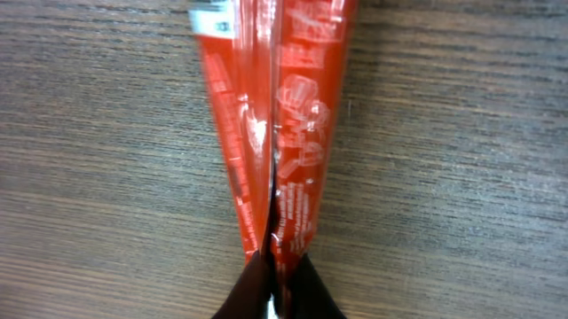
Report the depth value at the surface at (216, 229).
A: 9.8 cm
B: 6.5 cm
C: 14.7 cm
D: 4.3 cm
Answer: A: 9.8 cm
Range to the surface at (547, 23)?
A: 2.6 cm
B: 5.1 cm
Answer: B: 5.1 cm
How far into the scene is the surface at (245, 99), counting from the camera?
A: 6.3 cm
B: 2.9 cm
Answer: A: 6.3 cm
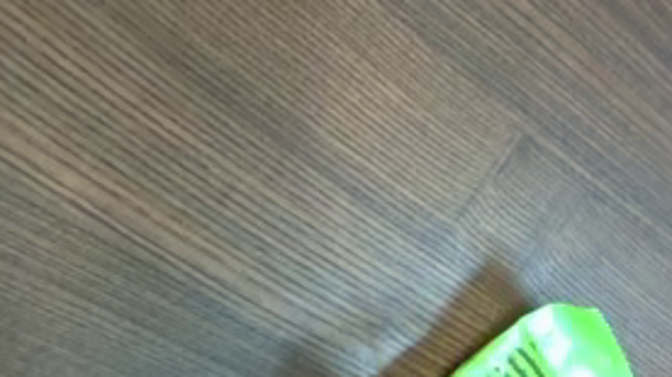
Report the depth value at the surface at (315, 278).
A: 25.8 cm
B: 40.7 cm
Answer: A: 25.8 cm
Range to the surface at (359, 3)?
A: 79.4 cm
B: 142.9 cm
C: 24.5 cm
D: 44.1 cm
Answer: C: 24.5 cm
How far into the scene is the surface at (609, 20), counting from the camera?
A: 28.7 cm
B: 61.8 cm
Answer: A: 28.7 cm
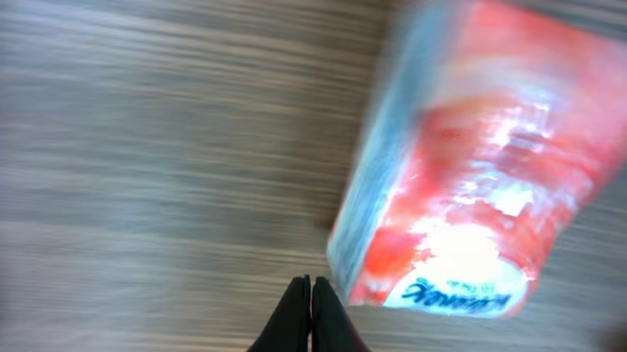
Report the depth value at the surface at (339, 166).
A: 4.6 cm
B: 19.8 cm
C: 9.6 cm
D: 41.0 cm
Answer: C: 9.6 cm
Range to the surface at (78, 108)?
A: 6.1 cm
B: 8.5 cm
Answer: B: 8.5 cm
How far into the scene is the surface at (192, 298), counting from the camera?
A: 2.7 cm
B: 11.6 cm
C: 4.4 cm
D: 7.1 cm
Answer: B: 11.6 cm
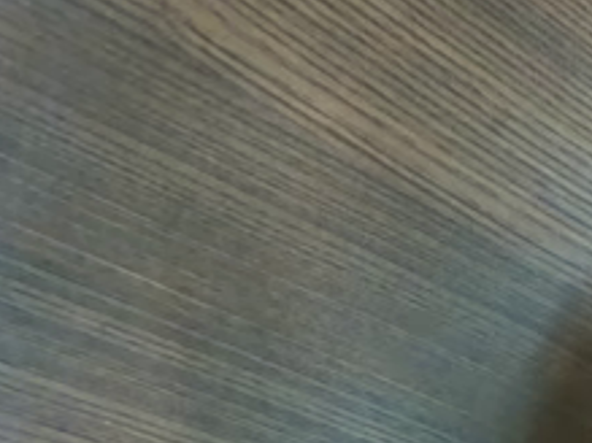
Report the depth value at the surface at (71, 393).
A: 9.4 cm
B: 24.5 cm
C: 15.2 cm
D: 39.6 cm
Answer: B: 24.5 cm
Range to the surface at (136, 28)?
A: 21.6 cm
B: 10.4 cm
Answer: A: 21.6 cm
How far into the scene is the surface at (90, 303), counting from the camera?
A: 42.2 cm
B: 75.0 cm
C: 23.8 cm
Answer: C: 23.8 cm
